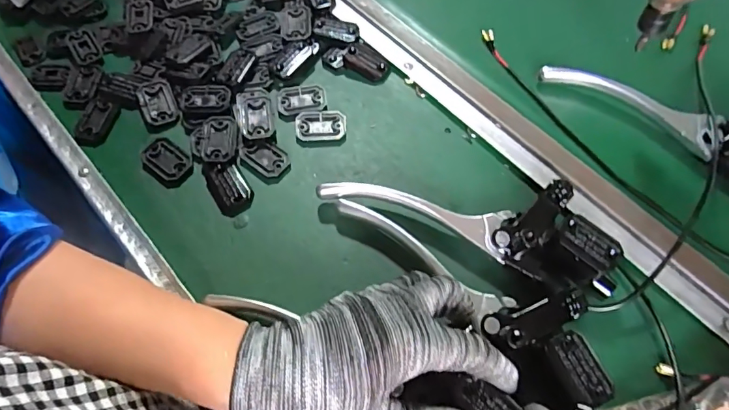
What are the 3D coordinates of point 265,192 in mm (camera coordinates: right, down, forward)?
(-78, -10, 368)

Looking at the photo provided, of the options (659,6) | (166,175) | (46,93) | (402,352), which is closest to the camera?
(402,352)

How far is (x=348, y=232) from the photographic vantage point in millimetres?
350

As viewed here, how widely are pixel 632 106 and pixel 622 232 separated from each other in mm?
108

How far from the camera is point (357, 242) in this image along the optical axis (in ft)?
1.15

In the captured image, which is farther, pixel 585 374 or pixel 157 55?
pixel 157 55

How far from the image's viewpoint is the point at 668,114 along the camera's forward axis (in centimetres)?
36.9

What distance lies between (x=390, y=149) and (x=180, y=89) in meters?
0.19

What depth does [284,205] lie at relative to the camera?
364mm

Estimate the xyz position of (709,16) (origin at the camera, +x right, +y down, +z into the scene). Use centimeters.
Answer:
(32.0, -17.4, 43.3)

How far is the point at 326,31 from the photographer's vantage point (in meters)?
0.43

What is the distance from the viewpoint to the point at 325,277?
13.56 inches

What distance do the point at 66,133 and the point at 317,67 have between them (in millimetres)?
217

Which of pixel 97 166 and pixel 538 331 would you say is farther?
pixel 97 166

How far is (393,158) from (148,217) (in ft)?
0.65

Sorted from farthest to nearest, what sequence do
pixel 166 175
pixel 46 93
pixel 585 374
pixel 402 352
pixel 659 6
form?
pixel 46 93 > pixel 166 175 > pixel 659 6 > pixel 585 374 > pixel 402 352

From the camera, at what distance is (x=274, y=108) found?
394 mm

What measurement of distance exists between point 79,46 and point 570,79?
0.43 meters

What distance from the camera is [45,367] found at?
217 mm

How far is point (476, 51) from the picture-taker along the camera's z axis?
426 millimetres

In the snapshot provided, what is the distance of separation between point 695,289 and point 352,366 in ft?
0.82

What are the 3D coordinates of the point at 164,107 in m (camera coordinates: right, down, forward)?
(-0.169, -0.083, 0.395)

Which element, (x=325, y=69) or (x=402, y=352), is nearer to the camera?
(x=402, y=352)
